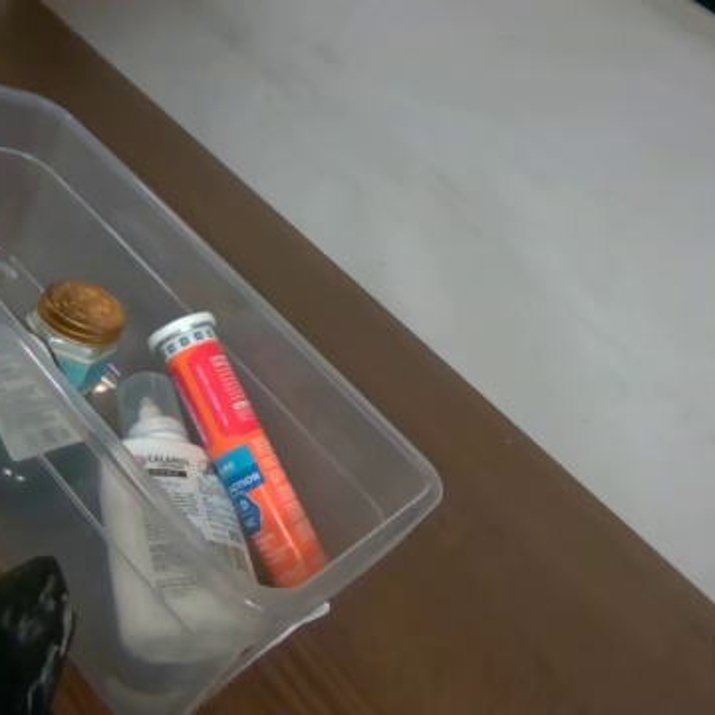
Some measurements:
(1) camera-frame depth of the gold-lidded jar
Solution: 12.4 inches.
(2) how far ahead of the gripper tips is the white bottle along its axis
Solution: 3.7 inches.
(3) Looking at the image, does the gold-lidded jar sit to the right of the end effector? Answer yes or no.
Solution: No.
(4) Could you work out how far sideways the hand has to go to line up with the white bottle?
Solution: 3.1 inches to the left.
